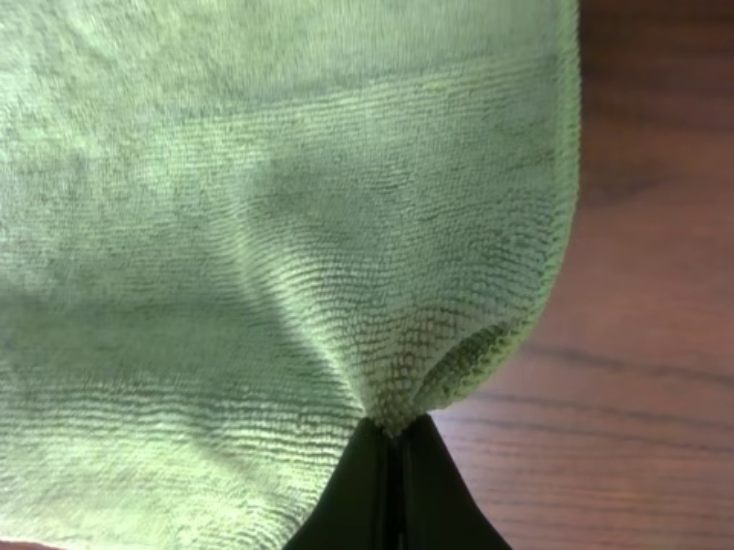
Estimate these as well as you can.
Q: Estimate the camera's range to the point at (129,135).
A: 6.4 inches
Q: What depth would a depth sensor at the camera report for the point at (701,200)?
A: 5.7 inches
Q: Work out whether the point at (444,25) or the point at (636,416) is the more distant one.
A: the point at (636,416)
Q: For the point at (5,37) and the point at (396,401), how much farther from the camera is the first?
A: 2.5 inches
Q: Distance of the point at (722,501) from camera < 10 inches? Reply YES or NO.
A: YES
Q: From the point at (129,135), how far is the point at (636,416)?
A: 7.7 inches
